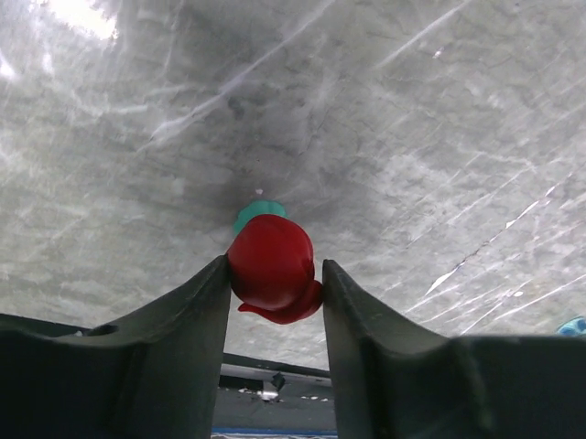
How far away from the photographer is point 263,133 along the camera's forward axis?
141mm

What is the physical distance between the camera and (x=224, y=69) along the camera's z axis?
122 mm

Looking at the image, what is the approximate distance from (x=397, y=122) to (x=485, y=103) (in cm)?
4.1

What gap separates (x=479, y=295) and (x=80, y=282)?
25.9 cm

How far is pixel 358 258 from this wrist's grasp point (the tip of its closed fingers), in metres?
0.070

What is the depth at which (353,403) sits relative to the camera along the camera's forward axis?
61mm

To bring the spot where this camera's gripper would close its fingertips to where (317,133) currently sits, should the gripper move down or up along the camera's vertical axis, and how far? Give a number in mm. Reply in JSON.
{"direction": "up", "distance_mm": 54}

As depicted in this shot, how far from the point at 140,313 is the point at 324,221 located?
0.109m

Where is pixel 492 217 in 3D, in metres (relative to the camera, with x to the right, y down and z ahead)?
(0.117, -0.003, 0.208)

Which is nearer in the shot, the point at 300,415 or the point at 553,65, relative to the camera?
the point at 553,65

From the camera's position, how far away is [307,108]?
138 mm

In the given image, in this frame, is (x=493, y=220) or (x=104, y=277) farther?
(x=493, y=220)

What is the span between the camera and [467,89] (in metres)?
0.149

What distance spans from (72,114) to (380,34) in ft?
0.362

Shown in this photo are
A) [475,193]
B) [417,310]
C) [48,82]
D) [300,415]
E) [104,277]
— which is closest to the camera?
[48,82]

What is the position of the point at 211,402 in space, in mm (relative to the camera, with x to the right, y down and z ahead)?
(-24, 53, 104)

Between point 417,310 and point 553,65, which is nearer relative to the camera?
point 553,65

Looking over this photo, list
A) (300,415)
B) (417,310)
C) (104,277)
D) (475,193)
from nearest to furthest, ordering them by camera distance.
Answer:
(104,277) < (475,193) < (417,310) < (300,415)

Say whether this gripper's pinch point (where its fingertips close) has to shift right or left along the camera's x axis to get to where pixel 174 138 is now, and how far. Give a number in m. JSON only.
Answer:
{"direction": "left", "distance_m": 0.038}

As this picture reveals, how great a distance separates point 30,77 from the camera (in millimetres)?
110

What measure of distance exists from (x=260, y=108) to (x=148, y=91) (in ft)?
0.128

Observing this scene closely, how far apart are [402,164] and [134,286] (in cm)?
14.3

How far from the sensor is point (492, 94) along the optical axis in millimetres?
153

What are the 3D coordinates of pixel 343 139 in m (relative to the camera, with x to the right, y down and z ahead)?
(0.022, -0.035, 0.151)

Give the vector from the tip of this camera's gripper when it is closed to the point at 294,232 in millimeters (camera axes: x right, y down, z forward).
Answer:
(7, -13, -12)

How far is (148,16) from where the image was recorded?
0.107 metres

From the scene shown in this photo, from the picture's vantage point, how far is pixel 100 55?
0.111 meters
